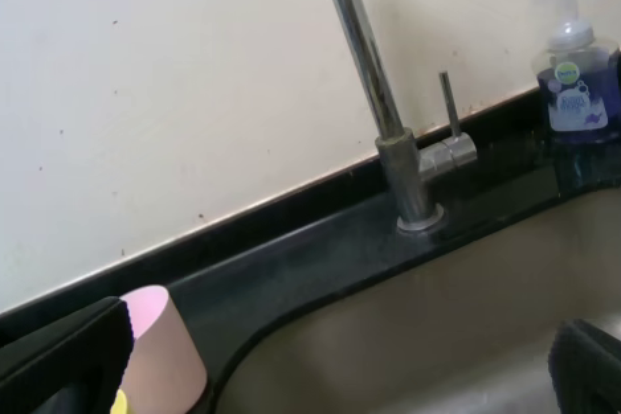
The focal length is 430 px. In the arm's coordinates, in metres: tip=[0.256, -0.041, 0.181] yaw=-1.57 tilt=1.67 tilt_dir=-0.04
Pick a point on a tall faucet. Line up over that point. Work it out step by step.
Tall faucet: at (375, 83)
Going straight down, the gripper lands: below the image
Gap right in the image ~ -0.003 m
Gap up in the image ~ 0.262 m
Image right, in the arm's axes = (cos(yaw), sin(yaw)) = (cos(-1.57), sin(-1.57)) = (0.001, -1.000)
Image up, in the arm's axes = (-sin(yaw), cos(yaw)) = (1.000, 0.001)
Move = gap right * image right + gap up * image up = -0.003 * (0.001, -1.000) + 0.262 * (1.000, 0.001) = (0.262, 0.003) m
Goal = tip + move = (0.256, -0.041) + (0.262, 0.003) = (0.518, -0.038) m
Length of the move = sqrt(0.262**2 + 0.003**2) = 0.262 m
Already lined up (within 0.02 m)? 0.262 >= 0.02, so no
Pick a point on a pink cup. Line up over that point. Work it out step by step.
Pink cup: at (164, 343)
Going straight down, the gripper lands: below the image
Gap right in the image ~ -0.172 m
Gap up in the image ~ 0.111 m
Image right, in the arm's axes = (cos(yaw), sin(yaw)) = (cos(-1.57), sin(-1.57)) = (0.001, -1.000)
Image up, in the arm's axes = (-sin(yaw), cos(yaw)) = (1.000, 0.001)
Move = gap right * image right + gap up * image up = -0.172 * (0.001, -1.000) + 0.111 * (1.000, 0.001) = (0.111, 0.172) m
Goal = tip + move = (0.256, -0.041) + (0.111, 0.172) = (0.367, 0.131) m
Length of the move = sqrt(0.111**2 + 0.172**2) = 0.205 m
Already lined up (within 0.02 m)? 0.205 >= 0.02, so no
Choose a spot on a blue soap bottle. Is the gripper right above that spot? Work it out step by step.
Blue soap bottle: at (577, 77)
Going straight down, the gripper lands: below the image
Gap right in the image ~ 0.156 m
Gap up in the image ~ 0.308 m
Image right, in the arm's axes = (cos(yaw), sin(yaw)) = (cos(-1.57), sin(-1.57)) = (0.001, -1.000)
Image up, in the arm's axes = (-sin(yaw), cos(yaw)) = (1.000, 0.001)
Move = gap right * image right + gap up * image up = 0.156 * (0.001, -1.000) + 0.308 * (1.000, 0.001) = (0.308, -0.156) m
Goal = tip + move = (0.256, -0.041) + (0.308, -0.156) = (0.564, -0.197) m
Length of the move = sqrt(0.308**2 + (-0.156)**2) = 0.345 m
Lined up (within 0.02 m)? 0.345 >= 0.02, so no
